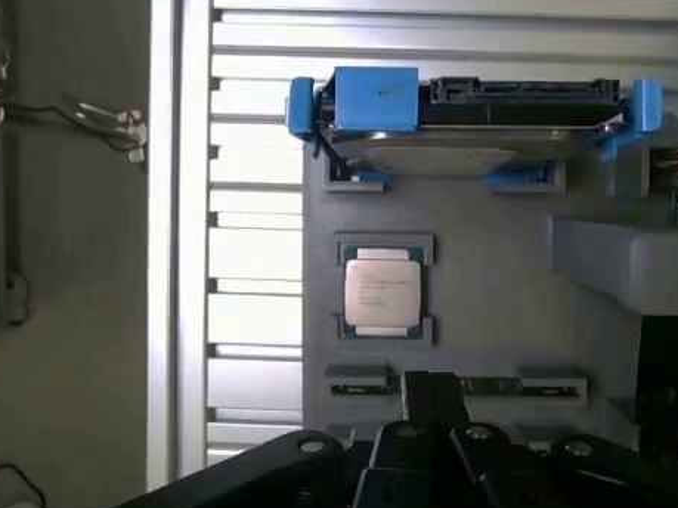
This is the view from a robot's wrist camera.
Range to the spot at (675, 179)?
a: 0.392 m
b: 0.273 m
b
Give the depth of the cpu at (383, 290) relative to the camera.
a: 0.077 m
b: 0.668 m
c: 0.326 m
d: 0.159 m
c
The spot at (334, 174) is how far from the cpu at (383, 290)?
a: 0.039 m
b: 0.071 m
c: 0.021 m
b
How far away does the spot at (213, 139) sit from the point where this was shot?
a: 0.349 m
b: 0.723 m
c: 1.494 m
a
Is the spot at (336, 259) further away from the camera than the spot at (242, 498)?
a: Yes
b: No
a
